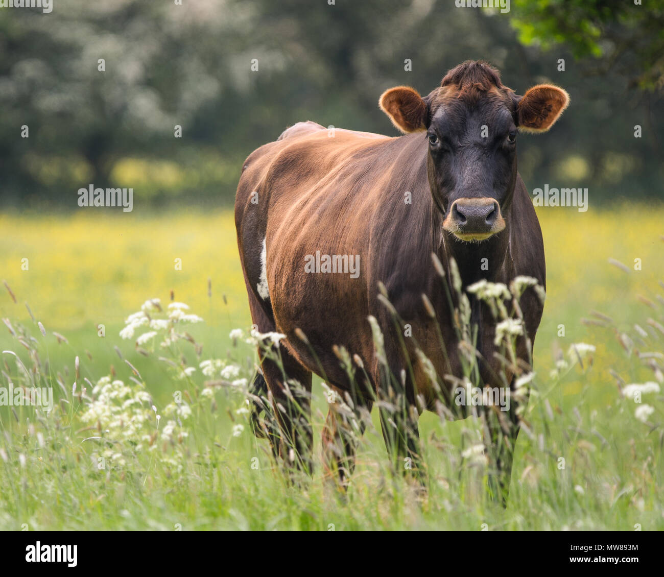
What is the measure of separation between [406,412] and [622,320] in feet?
40.1

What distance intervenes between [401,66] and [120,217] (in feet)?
50.4

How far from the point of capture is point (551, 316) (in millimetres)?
21906

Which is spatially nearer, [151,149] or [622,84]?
[622,84]

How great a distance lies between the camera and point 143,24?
196 ft

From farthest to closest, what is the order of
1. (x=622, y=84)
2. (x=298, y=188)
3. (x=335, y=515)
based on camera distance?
(x=622, y=84) → (x=298, y=188) → (x=335, y=515)

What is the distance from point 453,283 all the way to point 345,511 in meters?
2.03

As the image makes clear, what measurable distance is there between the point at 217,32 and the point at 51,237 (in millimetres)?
23820

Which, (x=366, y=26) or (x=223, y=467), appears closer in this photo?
(x=223, y=467)

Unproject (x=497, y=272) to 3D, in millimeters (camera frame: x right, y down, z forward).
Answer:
(816, -77, 7957)

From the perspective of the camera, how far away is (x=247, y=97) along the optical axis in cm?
6178

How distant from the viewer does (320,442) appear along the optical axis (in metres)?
6.85

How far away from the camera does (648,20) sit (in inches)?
653

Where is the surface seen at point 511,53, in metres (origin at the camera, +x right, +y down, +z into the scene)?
(5.69, -7.46, 51.37)

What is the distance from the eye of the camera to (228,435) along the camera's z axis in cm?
1492

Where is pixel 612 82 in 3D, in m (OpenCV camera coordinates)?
(8.78, -6.44, 50.66)

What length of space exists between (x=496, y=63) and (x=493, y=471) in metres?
43.2

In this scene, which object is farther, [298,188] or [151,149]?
[151,149]

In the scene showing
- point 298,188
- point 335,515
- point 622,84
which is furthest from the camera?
point 622,84

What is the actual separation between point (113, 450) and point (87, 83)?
159 feet

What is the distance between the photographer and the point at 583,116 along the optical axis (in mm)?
56187

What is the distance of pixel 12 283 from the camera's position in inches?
1125

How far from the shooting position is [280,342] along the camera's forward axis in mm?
11281
